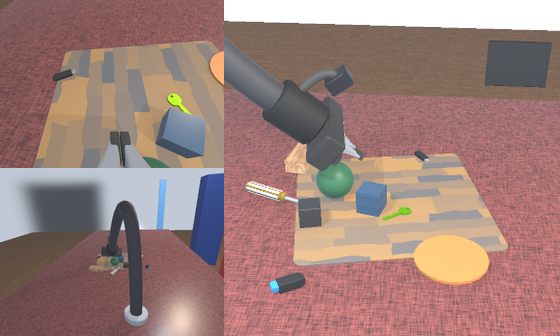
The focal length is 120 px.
How far are the block at (182,133) and the key at (176,102) from each other? Use millimeters.
64 mm.

What's the spatial distance between the plug at (63,75) and the surface at (220,46)? Use millimeters.
305 mm.

What's the range from the camera to the plug at (63,75)? Use millimeters.
225 mm.

